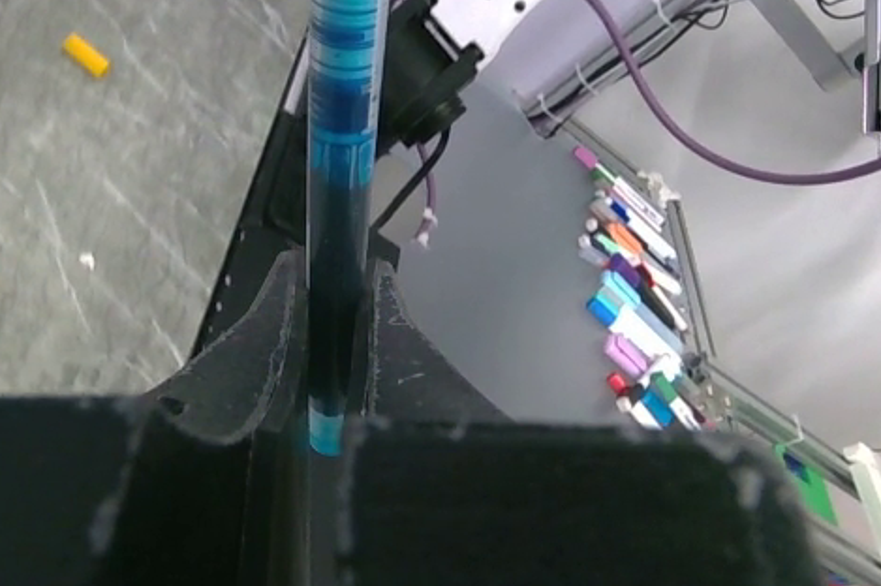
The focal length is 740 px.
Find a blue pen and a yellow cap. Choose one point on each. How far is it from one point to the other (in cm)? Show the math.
Blue pen: pixel (344, 51), depth ≈ 9.4 cm
Yellow cap: pixel (87, 57), depth ≈ 47.5 cm
Offset across the image ≈ 19.5 cm
Depth offset = 47.5 - 9.4 = 38.1 cm
Straight-line distance = √(offset across the image² + depth offset²) = √(19.5² + 38.1²) = 42.8 cm
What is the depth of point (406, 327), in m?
0.103
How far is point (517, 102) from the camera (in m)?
0.852
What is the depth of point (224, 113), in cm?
54.0
